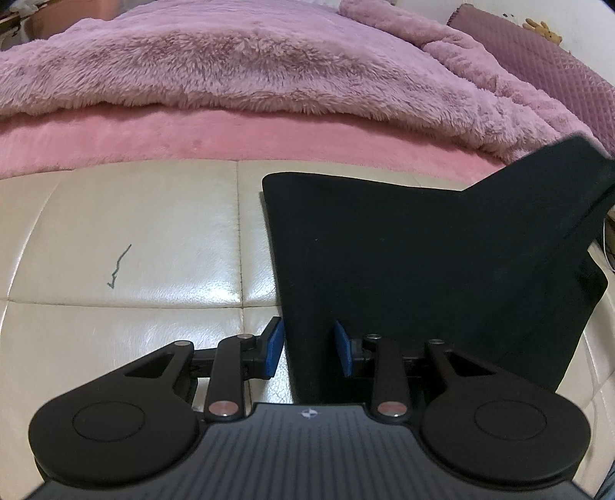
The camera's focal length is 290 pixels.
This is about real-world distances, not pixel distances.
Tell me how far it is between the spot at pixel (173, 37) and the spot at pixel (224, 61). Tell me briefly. I get 2.8 inches.
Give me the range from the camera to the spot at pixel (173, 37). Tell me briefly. I'd say 8.8 inches.
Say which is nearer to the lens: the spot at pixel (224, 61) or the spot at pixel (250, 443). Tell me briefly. The spot at pixel (250, 443) is the nearer one.
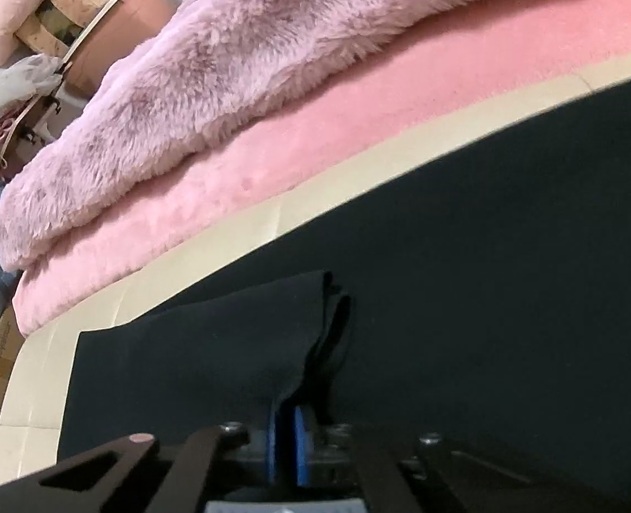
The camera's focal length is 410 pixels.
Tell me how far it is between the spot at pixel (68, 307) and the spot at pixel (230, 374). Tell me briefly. I get 16.9 inches.
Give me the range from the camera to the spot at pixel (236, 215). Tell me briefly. I'd say 12.2 inches.
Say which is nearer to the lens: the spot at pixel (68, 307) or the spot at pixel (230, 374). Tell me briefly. The spot at pixel (230, 374) is the nearer one.
